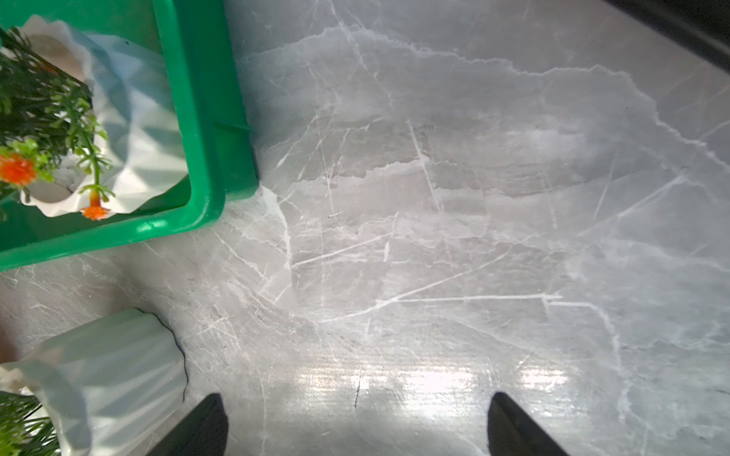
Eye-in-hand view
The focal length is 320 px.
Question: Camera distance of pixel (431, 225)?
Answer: 182 millimetres

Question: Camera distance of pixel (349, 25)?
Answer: 182 millimetres

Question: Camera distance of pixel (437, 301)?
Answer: 186 millimetres

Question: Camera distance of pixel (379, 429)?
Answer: 205 millimetres

